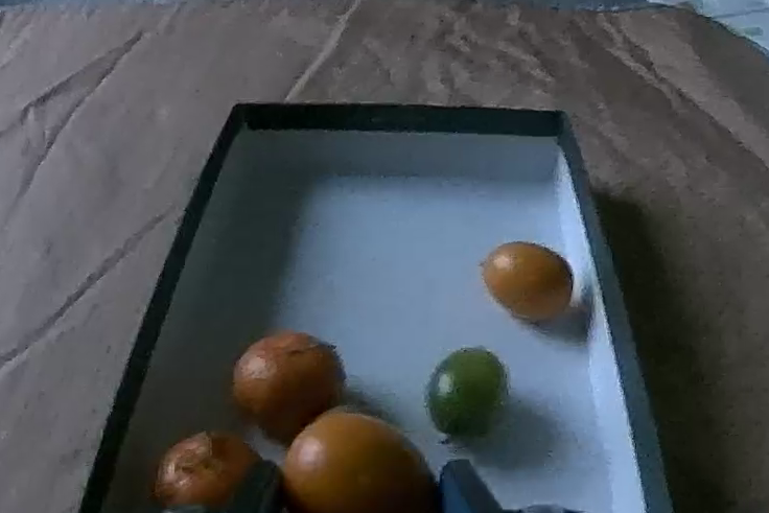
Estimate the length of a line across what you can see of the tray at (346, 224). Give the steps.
Actual size ≈ 18.2 cm
Opposite edges: (143, 322), (626, 324)
Size in the image = √((626 - 143)² + (324 - 322)²) = 483 px
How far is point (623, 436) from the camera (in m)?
0.26
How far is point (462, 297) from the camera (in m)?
0.34
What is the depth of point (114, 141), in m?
0.45
